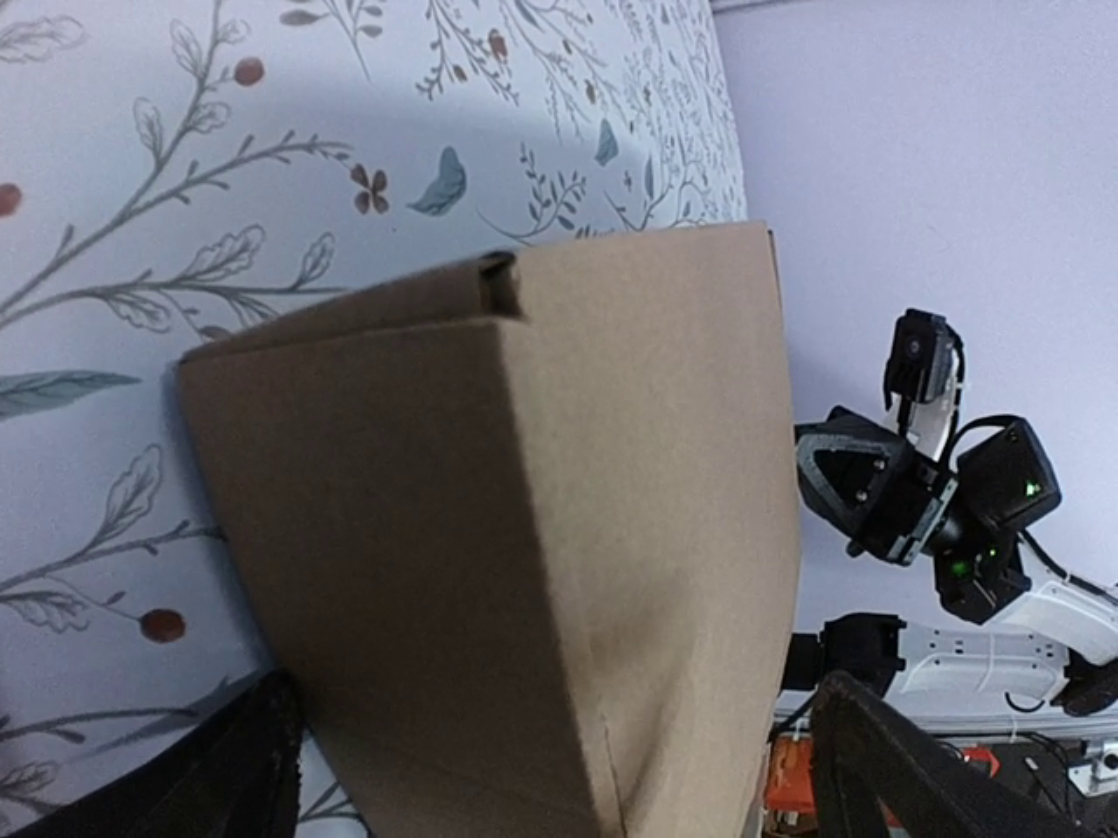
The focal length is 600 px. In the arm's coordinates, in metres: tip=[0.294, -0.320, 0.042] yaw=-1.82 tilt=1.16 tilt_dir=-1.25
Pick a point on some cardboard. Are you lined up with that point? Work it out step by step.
Cardboard: pixel (502, 475)
Going straight down, the gripper lands at: (555, 718)
Error right in the image ~ -0.039 m
Error up in the image ~ 0.044 m
Image right, in the arm's axes = (cos(yaw), sin(yaw)) = (cos(-1.82), sin(-1.82)) = (-0.247, -0.969)
Image up, in the arm's axes = (-sin(yaw), cos(yaw)) = (0.969, -0.247)
Move = error right * image right + error up * image up = -0.039 * (-0.247, -0.969) + 0.044 * (0.969, -0.247) = (0.052, 0.027) m
Goal = tip + move = (0.294, -0.320) + (0.052, 0.027) = (0.346, -0.293) m
Distance to move = sqrt(0.052**2 + 0.027**2) = 0.059 m
Lined up (within 0.02 m)? 0.059 >= 0.02, so no
